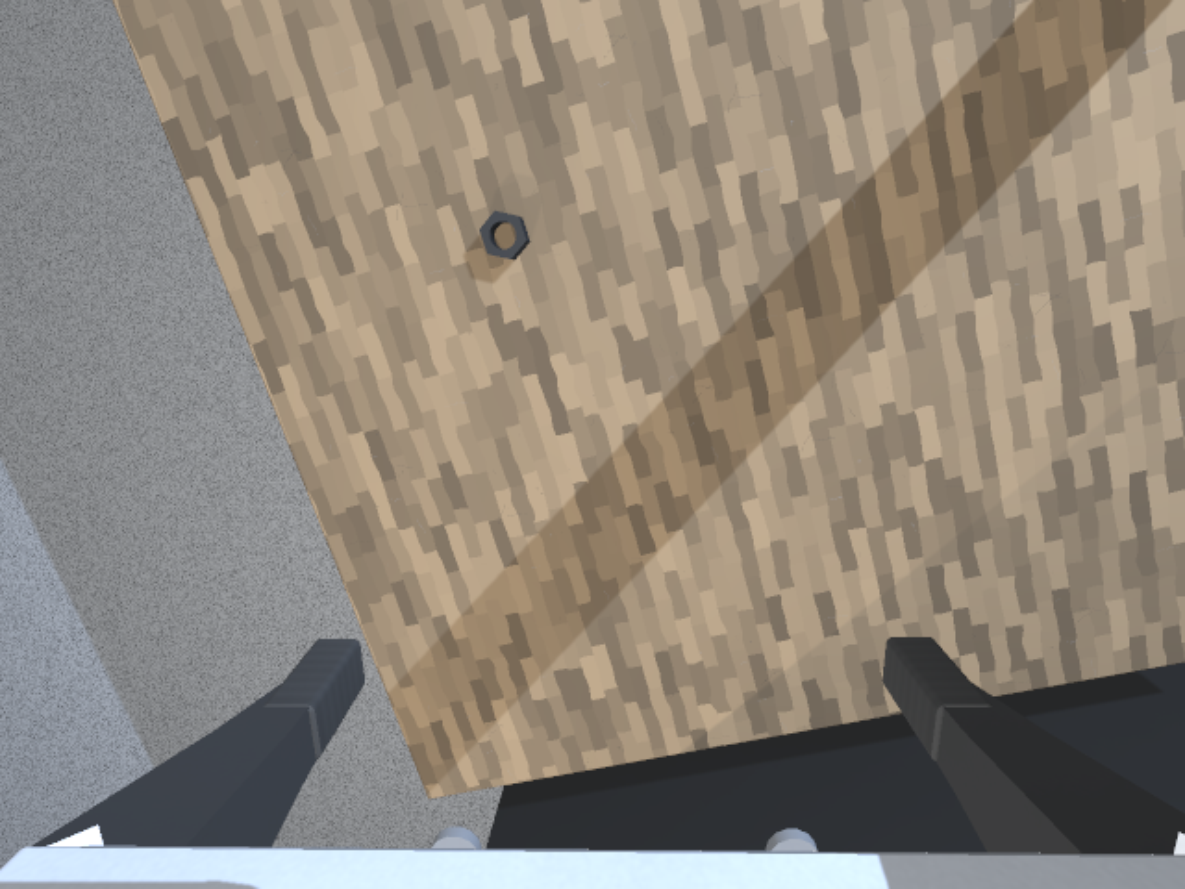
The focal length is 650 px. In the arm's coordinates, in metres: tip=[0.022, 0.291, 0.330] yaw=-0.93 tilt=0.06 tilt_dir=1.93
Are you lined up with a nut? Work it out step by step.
Nut: pixel (491, 228)
Spot straight below the gripper: (640, 395)
Error right in the image: about -0.089 m
Error up in the image: about 0.105 m
Image right, in the arm's axes = (cos(yaw), sin(yaw)) = (cos(-0.93), sin(-0.93)) = (0.598, -0.802)
Image up, in the arm's axes = (-sin(yaw), cos(yaw)) = (0.802, 0.598)
Move = error right * image right + error up * image up = -0.089 * (0.598, -0.802) + 0.105 * (0.802, 0.598) = (0.031, 0.134) m
Goal = tip + move = (0.022, 0.291) + (0.031, 0.134) = (0.053, 0.425) m
Distance to move = sqrt(0.031^2 + 0.134^2) = 0.138 m
Lined up (within 0.02 m)? 0.138 >= 0.02, so no
